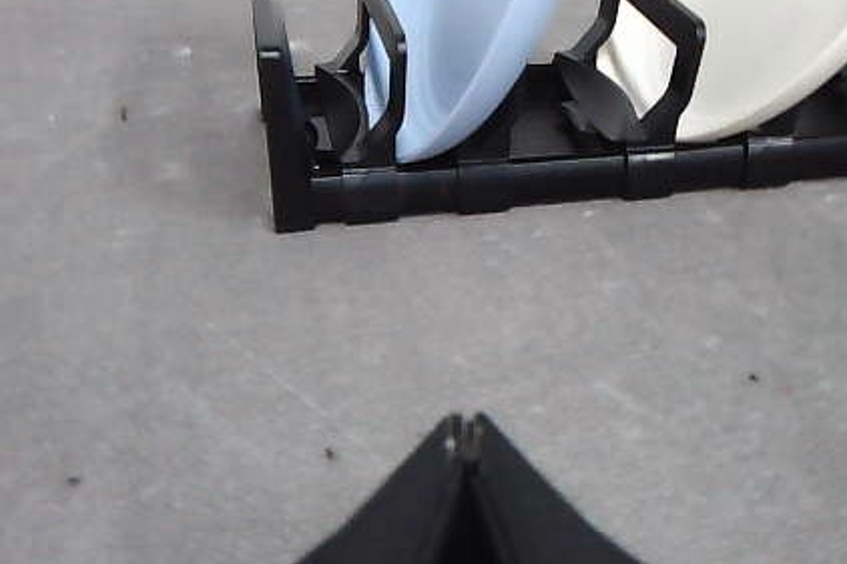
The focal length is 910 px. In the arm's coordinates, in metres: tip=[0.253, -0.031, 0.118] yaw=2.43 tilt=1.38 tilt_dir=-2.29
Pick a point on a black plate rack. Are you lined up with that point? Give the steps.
Black plate rack: at (518, 163)
Spot straight below the gripper: below the picture
Error right in the picture ≈ 0.028 m
Error up in the picture ≈ 0.258 m
Picture right, in the arm's axes = (cos(yaw), sin(yaw)) = (cos(2.43), sin(2.43)) = (-0.757, 0.653)
Picture up, in the arm's axes = (-sin(yaw), cos(yaw)) = (-0.653, -0.757)
Move = error right * picture right + error up * picture up = 0.028 * (-0.757, 0.653) + 0.258 * (-0.653, -0.757) = (-0.190, -0.177) m
New position = tip + move = (0.253, -0.031) + (-0.190, -0.177) = (0.063, -0.208) m
Length of the move = sqrt((-0.190)^2 + (-0.177)^2) = 0.260 m
Lined up (within 0.02 m)? 0.260 >= 0.02, so no
